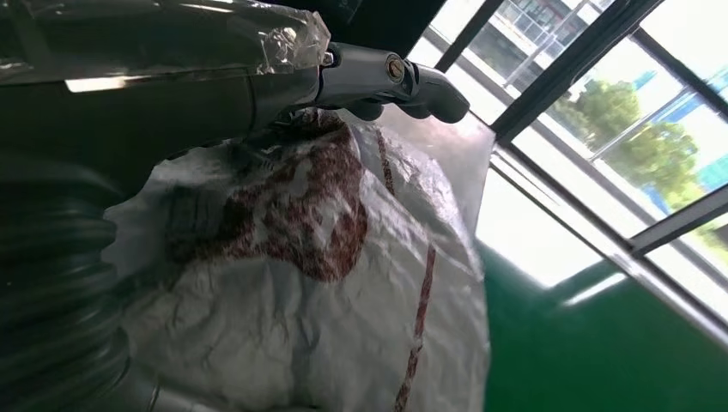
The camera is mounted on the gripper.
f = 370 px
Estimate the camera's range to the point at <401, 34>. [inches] Looks like 12.8 inches.
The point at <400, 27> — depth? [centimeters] I'd say 32.2 centimeters.
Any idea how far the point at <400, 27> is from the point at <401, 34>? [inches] Looks like 0.2 inches.
